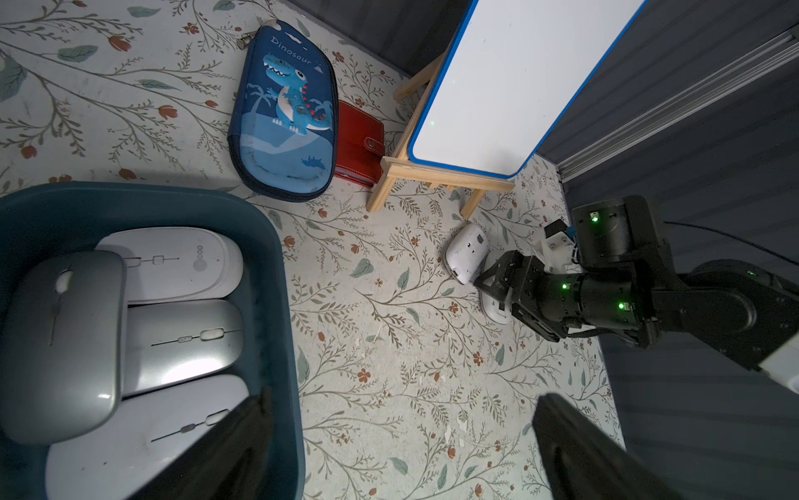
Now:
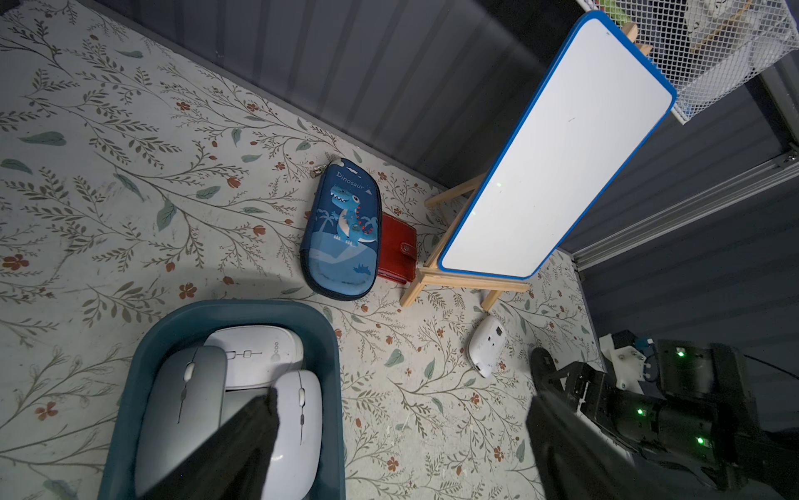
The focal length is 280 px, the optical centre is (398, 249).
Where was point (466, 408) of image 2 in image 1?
[444, 317]
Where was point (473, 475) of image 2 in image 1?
[452, 380]
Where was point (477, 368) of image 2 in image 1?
[455, 275]
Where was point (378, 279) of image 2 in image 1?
[338, 179]
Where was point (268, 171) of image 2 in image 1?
[174, 33]
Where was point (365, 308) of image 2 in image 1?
[323, 213]
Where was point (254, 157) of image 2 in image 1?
[149, 11]
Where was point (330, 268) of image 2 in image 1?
[270, 159]
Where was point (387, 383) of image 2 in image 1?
[354, 294]
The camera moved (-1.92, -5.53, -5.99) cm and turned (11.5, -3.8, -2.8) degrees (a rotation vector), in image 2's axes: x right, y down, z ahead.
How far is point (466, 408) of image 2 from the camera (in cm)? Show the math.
Same point in image 1: (444, 317)
Lens distortion: small, but non-square pixels can throw off triangulation
Estimated depth ≈ 41.7 cm
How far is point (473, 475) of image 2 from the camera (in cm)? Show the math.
Same point in image 1: (452, 380)
Lens distortion: small, but non-square pixels can throw off triangulation
Estimated depth ≈ 37.9 cm
